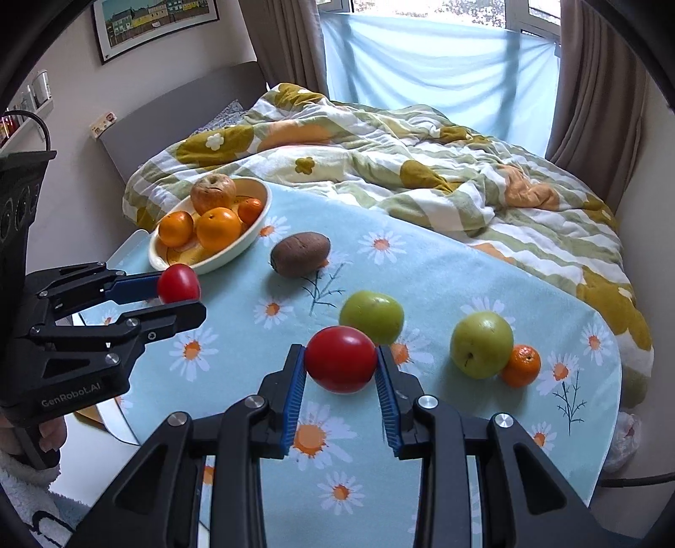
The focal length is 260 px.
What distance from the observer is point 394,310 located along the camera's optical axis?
191 mm

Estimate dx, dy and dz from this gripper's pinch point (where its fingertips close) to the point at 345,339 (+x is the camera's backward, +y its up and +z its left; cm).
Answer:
(2.2, 1.5, -0.2)

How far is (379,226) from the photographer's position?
12.15 inches

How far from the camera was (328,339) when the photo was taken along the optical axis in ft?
0.360

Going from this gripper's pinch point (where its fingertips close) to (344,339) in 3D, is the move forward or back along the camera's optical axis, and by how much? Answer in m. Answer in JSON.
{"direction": "back", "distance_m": 0.022}

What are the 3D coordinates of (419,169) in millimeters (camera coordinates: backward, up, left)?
(-617, 318, -216)

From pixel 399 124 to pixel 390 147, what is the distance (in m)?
0.235

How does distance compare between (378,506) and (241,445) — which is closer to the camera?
(241,445)

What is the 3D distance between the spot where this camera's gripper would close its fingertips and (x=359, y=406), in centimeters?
8.6

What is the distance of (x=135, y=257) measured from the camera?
0.337 meters

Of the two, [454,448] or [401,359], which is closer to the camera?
[454,448]

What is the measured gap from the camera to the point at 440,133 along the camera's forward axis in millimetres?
833

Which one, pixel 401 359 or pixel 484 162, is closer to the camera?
pixel 401 359

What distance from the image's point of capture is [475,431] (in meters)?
0.063

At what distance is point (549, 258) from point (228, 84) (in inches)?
66.56

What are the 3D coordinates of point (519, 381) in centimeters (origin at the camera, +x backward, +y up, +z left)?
(-16.3, -7.5, -14.8)

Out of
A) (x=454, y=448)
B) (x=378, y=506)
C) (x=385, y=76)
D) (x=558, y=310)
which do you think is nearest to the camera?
(x=454, y=448)

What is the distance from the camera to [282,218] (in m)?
0.340

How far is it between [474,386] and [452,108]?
1.405 m

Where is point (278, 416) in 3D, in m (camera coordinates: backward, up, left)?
(-0.072, -0.040, 0.018)

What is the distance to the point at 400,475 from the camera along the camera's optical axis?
6.05 inches

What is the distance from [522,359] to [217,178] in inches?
16.53

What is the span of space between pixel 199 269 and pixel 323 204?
187mm

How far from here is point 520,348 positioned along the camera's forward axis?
0.171 meters

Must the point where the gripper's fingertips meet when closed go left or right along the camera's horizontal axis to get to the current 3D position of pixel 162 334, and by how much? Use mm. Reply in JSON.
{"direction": "left", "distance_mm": 94}

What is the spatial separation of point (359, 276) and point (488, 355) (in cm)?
15.0

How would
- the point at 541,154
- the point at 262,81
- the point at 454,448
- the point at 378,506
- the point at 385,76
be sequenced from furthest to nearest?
the point at 262,81
the point at 385,76
the point at 541,154
the point at 378,506
the point at 454,448
